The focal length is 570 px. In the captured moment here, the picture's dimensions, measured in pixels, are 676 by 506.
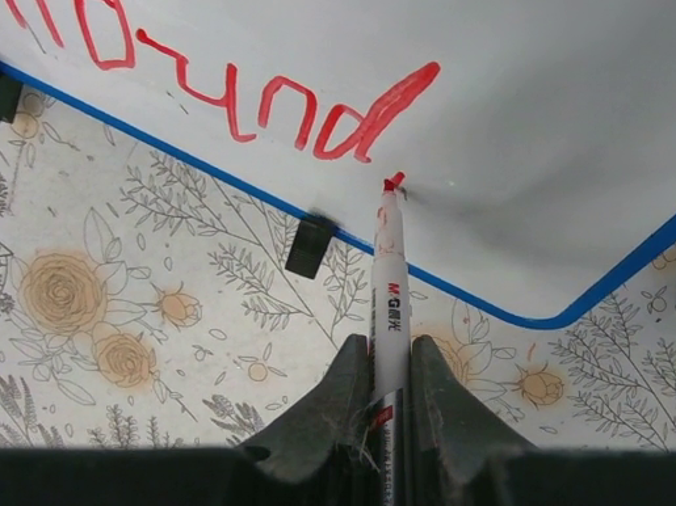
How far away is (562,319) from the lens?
0.199m

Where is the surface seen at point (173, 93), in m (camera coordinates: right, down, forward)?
(-0.055, -0.054, 0.202)

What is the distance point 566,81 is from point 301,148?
0.303 ft

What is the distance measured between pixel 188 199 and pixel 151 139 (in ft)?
0.121

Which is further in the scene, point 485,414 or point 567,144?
point 567,144

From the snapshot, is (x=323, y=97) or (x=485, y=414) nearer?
(x=485, y=414)

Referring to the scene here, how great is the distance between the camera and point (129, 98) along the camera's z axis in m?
0.217

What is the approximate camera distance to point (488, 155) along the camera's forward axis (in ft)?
0.510

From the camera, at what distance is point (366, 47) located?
146 millimetres

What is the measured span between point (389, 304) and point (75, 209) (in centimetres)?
19.4

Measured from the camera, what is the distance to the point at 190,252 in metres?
0.267

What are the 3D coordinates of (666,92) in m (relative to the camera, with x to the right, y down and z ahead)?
(0.070, -0.034, 0.116)

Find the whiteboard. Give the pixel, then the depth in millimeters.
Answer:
(646, 74), 115 millimeters

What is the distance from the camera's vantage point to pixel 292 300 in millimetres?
265

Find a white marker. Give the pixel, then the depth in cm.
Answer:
(391,283), 13.6 cm

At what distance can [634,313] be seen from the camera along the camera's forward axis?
9.67 inches

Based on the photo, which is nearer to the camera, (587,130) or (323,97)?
(587,130)

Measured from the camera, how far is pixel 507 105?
13.9 cm

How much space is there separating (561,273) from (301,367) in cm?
13.6
